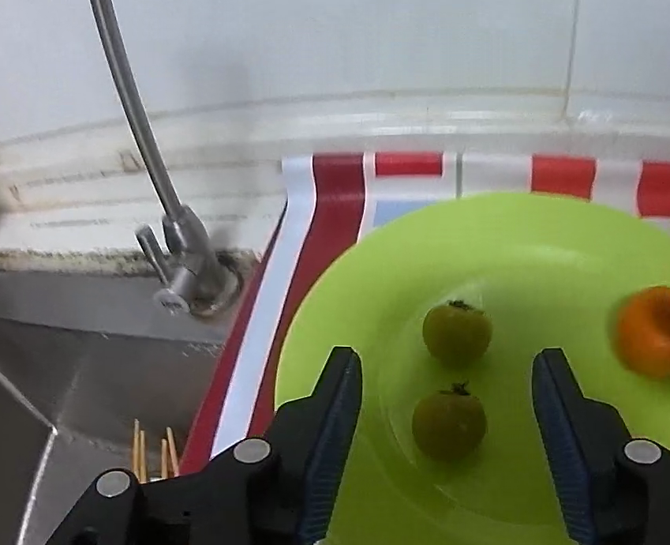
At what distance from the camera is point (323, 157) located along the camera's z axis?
295 mm

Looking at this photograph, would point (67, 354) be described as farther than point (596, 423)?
Yes

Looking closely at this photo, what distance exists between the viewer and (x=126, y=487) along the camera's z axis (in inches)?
3.03

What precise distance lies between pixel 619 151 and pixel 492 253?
11.4 centimetres

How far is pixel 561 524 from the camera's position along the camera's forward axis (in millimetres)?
146

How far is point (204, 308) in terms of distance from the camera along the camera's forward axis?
0.924ft

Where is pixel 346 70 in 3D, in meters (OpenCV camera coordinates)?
(0.003, -0.119, 0.271)

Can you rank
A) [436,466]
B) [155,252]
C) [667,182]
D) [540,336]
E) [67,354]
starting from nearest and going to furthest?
[436,466] → [540,336] → [155,252] → [667,182] → [67,354]

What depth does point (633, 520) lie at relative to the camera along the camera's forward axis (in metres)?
0.062

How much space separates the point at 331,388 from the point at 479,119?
8.55 inches

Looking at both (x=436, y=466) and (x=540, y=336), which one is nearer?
(x=436, y=466)

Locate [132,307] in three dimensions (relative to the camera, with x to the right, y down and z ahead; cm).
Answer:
(-13.3, 2.4, 29.7)

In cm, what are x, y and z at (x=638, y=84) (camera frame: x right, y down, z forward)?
(17.9, -11.4, 23.5)

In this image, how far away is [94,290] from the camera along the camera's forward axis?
1.032ft

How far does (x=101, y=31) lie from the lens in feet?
0.570

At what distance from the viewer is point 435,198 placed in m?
0.289

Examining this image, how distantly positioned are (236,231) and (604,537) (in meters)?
0.278

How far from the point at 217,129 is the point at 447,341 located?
8.32 inches

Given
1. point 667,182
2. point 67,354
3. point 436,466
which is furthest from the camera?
point 67,354

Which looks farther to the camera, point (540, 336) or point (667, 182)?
point (667, 182)

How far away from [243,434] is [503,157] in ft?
0.689

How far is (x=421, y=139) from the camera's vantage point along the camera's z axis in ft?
0.910

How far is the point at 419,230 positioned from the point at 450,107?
0.084 metres
